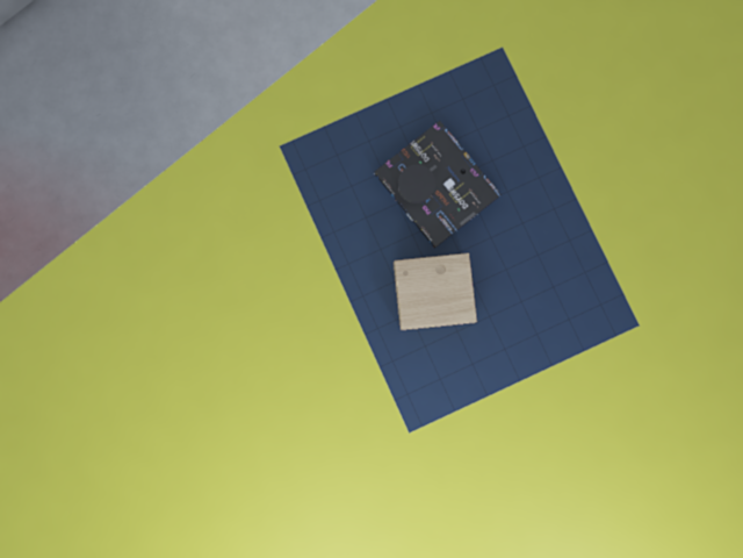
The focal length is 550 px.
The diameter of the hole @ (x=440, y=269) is 0.014 m.
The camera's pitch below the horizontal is 85°.
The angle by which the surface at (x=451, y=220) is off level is 0°.
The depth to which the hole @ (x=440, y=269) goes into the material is 0.004 m.
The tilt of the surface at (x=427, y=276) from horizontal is 0°.
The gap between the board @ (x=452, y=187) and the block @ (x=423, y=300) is 0.015 m.
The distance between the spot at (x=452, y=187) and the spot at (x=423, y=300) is 0.158 m.
